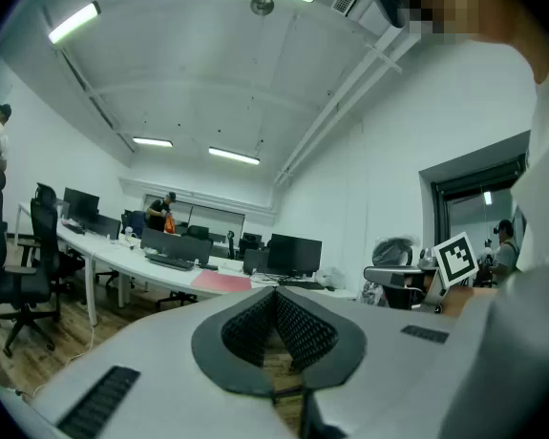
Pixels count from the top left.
I'd like the distance from the camera to the spot at (x=366, y=179). Tell me briefly.

I'd say 1.40 m.

distance camera the spot at (x=255, y=144)
Tell me briefly.

It's about 3.39 m away.

Give me the range from the camera to the spot at (x=153, y=302). Tell me briefly.

The spot at (x=153, y=302) sits about 1.51 m away.

Which is closest to the camera between the spot at (x=369, y=229) and the spot at (x=269, y=129)? Tell me briefly.

It looks like the spot at (x=369, y=229) is nearer.

Along the viewing direction, how far away is the spot at (x=357, y=150)? Tell me briefly.

I'd say 1.57 m.

